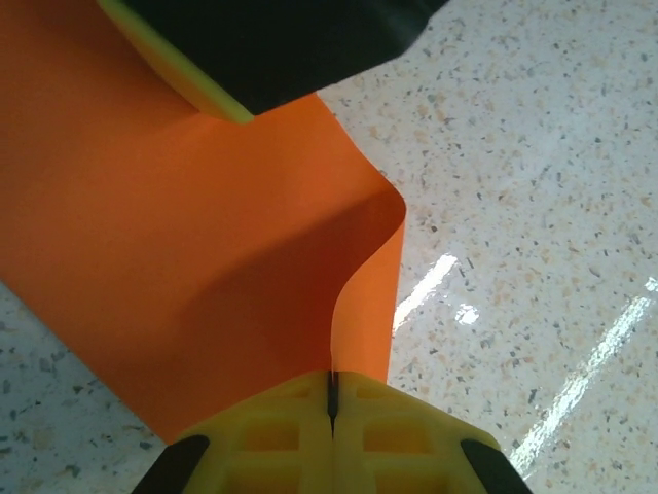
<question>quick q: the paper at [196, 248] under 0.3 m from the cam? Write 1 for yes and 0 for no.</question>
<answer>1</answer>
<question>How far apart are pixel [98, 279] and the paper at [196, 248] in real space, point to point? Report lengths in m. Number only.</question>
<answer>0.026</answer>
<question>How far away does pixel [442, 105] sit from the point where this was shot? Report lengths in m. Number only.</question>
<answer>0.137</answer>
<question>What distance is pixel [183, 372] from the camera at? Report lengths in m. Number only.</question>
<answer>0.108</answer>
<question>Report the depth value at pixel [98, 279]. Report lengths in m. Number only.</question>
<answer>0.102</answer>
